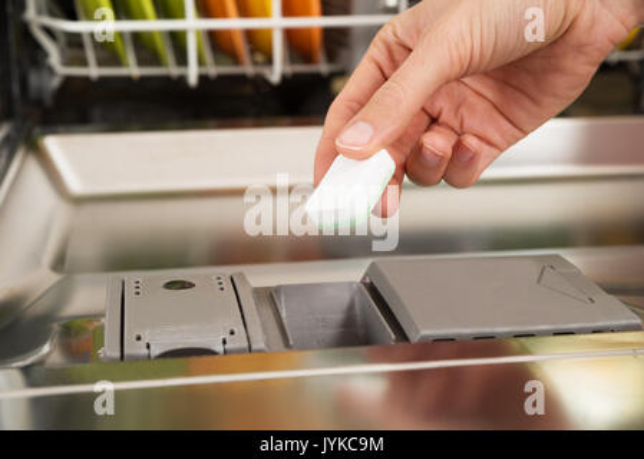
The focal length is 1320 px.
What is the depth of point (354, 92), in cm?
54.6
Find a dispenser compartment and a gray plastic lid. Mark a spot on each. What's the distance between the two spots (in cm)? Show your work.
Dispenser compartment: pixel (330, 316), depth ≈ 51.6 cm
Gray plastic lid: pixel (495, 299), depth ≈ 48.3 cm
Gap across the image ≈ 6.1 cm
Depth gap = 51.6 - 48.3 = 3.3 cm
Distance = √(gap across the image² + depth gap²) = √(6.1² + 3.3²) = 6.9 cm
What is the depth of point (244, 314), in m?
0.48
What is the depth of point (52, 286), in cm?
54.2
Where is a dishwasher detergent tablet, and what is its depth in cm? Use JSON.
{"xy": [350, 190], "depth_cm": 44.5}
